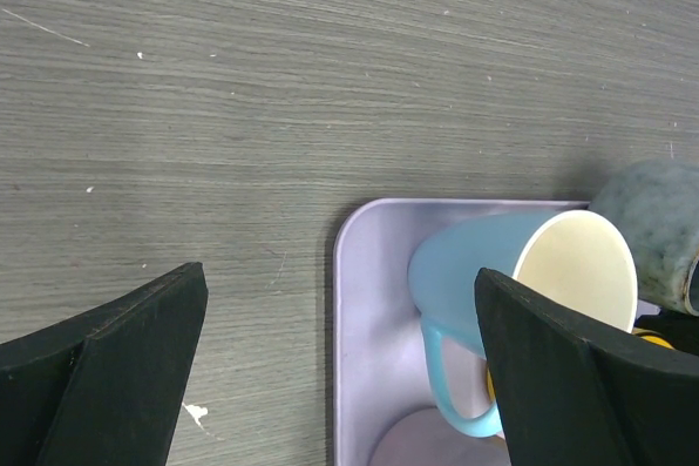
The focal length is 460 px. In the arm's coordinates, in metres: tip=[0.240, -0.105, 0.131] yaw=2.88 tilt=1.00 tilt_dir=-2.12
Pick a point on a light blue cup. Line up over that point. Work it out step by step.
Light blue cup: at (571, 255)
Where the gripper would land: (256, 263)
Error right in the picture ≈ 0.143 m
Error up in the picture ≈ 0.006 m
Picture right, in the arm's axes = (cos(yaw), sin(yaw)) = (cos(2.88), sin(2.88)) = (-0.966, 0.259)
Picture up, in the arm's axes = (-sin(yaw), cos(yaw)) = (-0.259, -0.966)
Move = error right × picture right + error up × picture up = 0.143 × (-0.966, 0.259) + 0.006 × (-0.259, -0.966) = (-0.140, 0.031) m
New position = tip + move = (0.240, -0.105) + (-0.140, 0.031) = (0.100, -0.074) m
Distance to move = √((-0.140)² + 0.031²) = 0.143 m
Lined up to begin with (within 0.02 m)? 0.143 ≥ 0.02, so no
